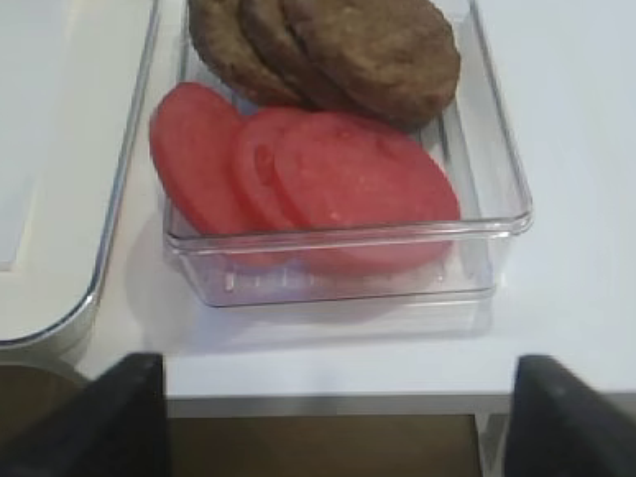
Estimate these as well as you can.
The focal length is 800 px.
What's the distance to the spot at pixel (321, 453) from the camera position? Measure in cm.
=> 114.6 centimetres.
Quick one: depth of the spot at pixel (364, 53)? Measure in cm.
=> 34.3 centimetres.
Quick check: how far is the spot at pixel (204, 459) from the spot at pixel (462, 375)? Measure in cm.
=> 91.5 centimetres.
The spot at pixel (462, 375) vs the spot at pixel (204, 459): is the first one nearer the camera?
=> Yep.
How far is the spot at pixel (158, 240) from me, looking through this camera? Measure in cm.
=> 34.8 centimetres.
